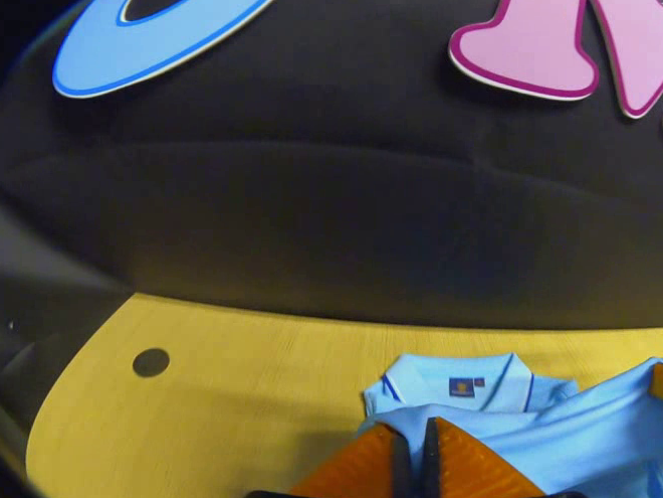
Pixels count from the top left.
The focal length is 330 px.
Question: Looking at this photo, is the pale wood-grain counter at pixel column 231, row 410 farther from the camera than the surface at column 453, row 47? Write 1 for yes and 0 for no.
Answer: 1

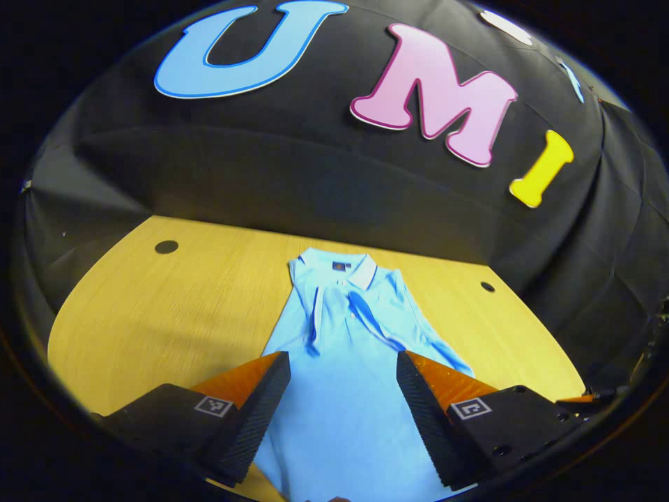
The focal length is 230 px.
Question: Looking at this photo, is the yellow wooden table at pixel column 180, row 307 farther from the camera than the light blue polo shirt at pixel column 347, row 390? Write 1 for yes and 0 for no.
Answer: 1

